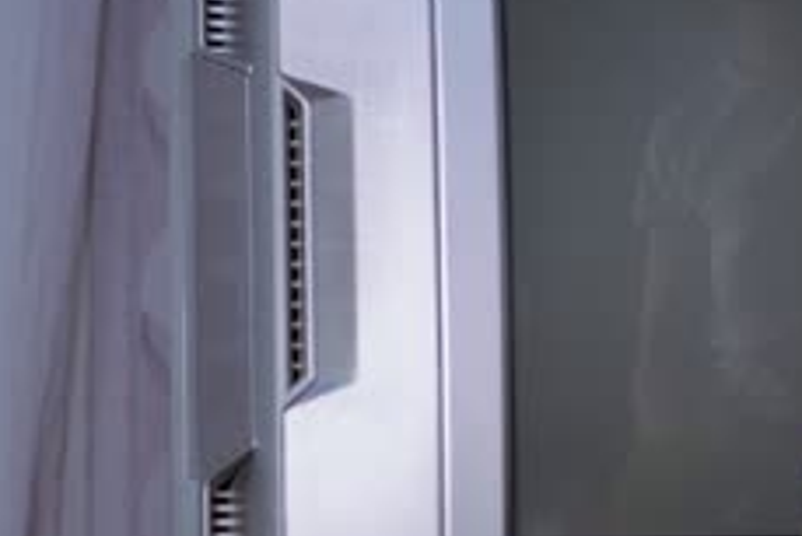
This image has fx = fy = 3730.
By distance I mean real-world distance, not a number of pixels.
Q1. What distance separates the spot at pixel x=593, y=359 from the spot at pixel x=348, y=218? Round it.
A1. The distance is about 0.2 m.

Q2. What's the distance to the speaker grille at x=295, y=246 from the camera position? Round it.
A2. About 2.4 m.

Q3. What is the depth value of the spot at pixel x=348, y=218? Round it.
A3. The camera is 2.4 m from the spot at pixel x=348, y=218.

